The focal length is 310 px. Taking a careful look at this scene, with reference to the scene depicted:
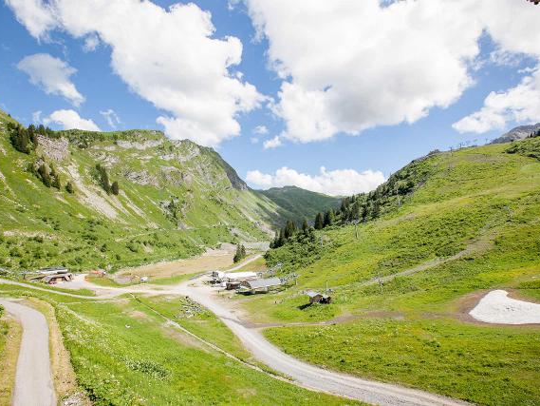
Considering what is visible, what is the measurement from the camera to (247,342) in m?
49.7

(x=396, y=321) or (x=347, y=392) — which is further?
(x=396, y=321)

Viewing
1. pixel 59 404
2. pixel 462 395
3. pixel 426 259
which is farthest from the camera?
pixel 426 259

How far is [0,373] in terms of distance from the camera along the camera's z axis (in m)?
18.1

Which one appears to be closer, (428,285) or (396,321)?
(396,321)

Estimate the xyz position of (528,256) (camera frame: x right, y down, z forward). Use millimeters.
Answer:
(50060, 10361, 61095)

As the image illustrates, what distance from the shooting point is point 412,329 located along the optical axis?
45.1 meters

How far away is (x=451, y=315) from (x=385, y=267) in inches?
1182

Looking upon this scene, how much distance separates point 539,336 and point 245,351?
36560 mm

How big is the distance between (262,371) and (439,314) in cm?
3038

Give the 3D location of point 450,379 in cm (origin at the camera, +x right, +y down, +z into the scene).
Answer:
(1852, 1819, 3214)

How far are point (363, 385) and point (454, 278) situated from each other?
1537 inches

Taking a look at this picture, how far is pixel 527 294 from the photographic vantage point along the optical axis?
4820cm

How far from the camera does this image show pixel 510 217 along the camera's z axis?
255ft

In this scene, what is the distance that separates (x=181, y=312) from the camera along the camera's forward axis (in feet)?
218

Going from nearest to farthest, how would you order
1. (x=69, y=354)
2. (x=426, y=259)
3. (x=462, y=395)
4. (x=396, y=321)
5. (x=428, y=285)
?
(x=69, y=354) < (x=462, y=395) < (x=396, y=321) < (x=428, y=285) < (x=426, y=259)

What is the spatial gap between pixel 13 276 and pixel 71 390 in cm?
6912

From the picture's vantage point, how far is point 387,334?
4503cm

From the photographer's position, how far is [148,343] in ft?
126

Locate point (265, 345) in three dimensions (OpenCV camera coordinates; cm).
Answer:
(-79, 2246, 4842)

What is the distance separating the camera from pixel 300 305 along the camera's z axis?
222 ft

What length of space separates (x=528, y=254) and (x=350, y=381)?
5041 cm

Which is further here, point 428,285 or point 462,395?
point 428,285
